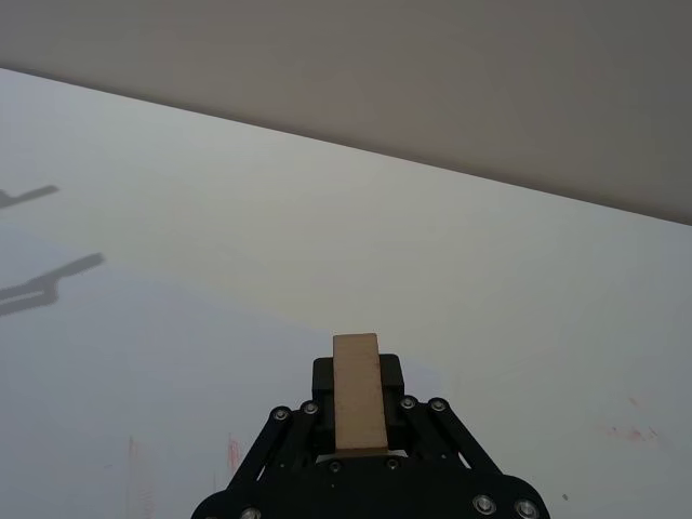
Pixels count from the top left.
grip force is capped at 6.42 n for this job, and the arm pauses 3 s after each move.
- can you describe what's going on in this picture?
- a black gripper at the bottom of the view is holding a tan wooden block over a white surface. the surface has some faint reddish marks on it, and there are grey shadows on the left. behind it is a plain greyish-brown background.
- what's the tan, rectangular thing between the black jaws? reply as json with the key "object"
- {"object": "wooden block"}
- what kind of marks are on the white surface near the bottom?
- faint reddish smudges and streaks
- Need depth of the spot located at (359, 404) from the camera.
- Looks like 144 millimetres.
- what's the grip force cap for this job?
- the grip force is capped at 6.42 n.
